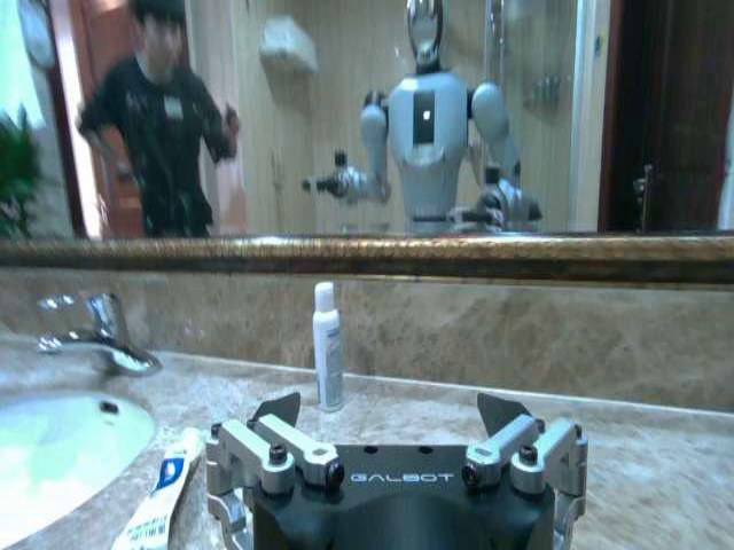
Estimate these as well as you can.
1. From the camera, how far is the spot at pixel (39, 306)? Use m.
0.857
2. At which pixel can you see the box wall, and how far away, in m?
can't see any box wall
3. How far does the spot at pixel (68, 497) lie from the point of view of this shot? Use m.
0.441
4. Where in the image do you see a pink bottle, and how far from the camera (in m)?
no pink bottle in this image
